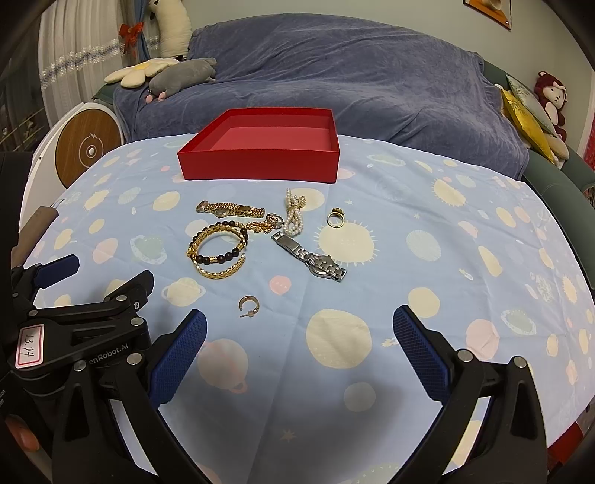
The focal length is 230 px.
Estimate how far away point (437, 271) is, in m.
0.214
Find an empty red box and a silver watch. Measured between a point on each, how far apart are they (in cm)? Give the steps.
Empty red box: pixel (260, 160), depth ≈ 29.9 cm
Silver watch: pixel (311, 257), depth ≈ 21.9 cm
Difference in the image plane ≈ 14.2 cm
Depth difference = 29.9 - 21.9 = 8.0 cm
Straight-line distance = sqrt(difference in the image plane^2 + depth difference^2) = sqrt(14.2^2 + 8.0^2) = 16.3 cm
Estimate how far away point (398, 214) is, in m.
0.277
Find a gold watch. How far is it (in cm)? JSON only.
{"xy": [231, 209], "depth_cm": 27.2}
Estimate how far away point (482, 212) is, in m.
0.290
